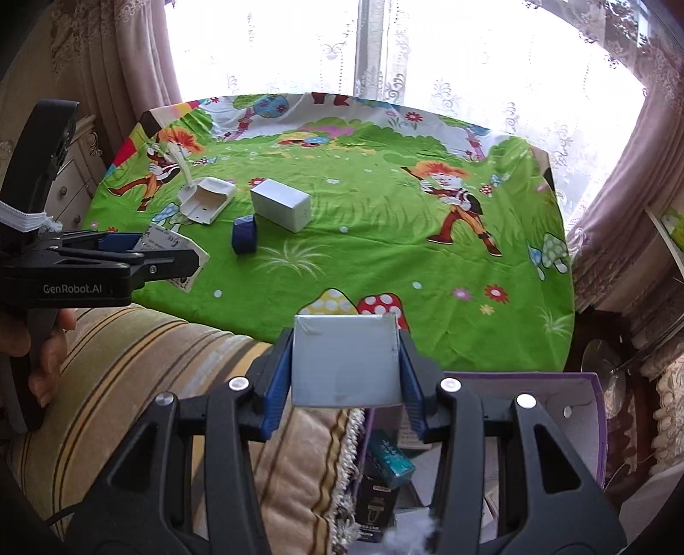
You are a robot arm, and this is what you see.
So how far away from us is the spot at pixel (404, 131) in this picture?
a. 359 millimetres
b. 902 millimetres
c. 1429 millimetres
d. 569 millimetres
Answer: d.
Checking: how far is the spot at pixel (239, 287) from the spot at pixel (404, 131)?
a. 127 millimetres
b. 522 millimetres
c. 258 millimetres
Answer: b.
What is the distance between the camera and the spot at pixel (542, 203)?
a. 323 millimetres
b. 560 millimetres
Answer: a.
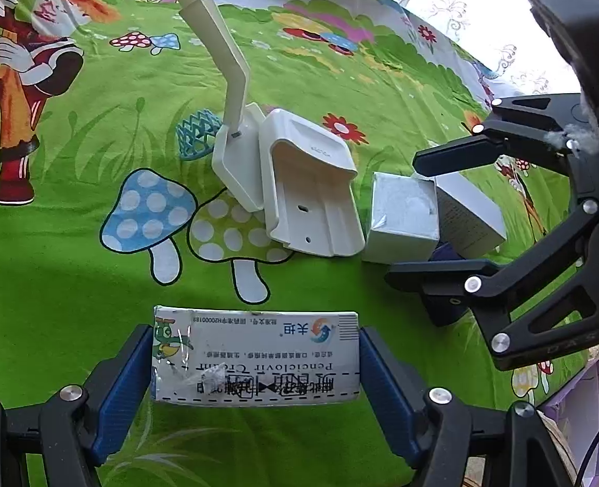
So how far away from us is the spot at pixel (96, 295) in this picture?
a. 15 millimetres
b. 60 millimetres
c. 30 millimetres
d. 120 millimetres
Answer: d.
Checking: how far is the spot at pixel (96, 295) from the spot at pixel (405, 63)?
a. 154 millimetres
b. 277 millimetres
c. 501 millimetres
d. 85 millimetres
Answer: c.
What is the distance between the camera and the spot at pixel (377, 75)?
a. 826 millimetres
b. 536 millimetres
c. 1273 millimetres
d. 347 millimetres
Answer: d.
